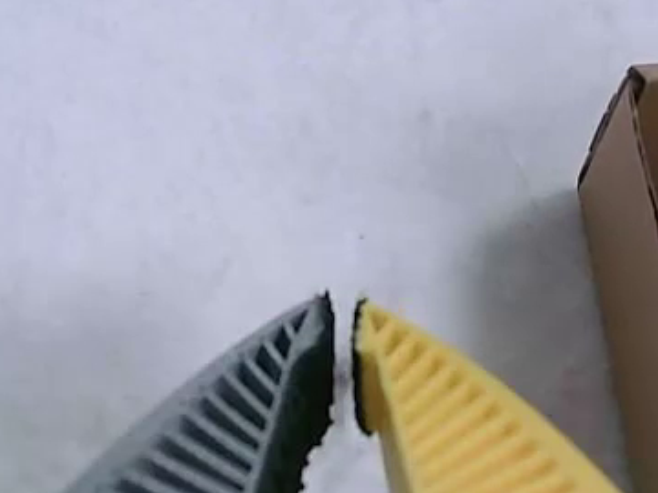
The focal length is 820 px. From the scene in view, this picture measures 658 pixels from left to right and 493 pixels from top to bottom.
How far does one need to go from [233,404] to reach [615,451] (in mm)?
108

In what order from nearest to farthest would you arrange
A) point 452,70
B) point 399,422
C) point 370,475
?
point 399,422 < point 370,475 < point 452,70

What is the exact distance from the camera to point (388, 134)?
0.721ft

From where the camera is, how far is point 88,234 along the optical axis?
0.688ft

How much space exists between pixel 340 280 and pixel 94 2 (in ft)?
0.370

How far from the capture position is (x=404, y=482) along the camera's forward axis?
0.337ft

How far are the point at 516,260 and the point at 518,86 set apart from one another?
54mm

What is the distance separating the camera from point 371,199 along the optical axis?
21.1cm

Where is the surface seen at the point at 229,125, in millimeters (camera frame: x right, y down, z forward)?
(-27, -33, 222)

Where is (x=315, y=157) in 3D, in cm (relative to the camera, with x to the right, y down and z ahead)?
(-0.4, -2.3, 21.7)

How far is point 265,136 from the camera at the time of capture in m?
0.221

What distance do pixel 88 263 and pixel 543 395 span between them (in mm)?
113

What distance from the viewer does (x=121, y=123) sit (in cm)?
22.3

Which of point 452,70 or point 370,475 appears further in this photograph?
point 452,70

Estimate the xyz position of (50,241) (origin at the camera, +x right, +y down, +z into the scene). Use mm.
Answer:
(-68, -1, 209)

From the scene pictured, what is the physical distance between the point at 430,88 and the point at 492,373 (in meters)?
0.082

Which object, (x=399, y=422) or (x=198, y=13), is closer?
(x=399, y=422)

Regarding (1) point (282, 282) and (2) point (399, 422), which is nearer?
(2) point (399, 422)

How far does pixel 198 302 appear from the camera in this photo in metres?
0.201

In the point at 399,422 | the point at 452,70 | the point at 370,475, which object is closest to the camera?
the point at 399,422

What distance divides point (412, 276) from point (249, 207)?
0.148 feet

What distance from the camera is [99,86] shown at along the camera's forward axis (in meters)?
0.229

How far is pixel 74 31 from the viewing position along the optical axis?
0.237 meters
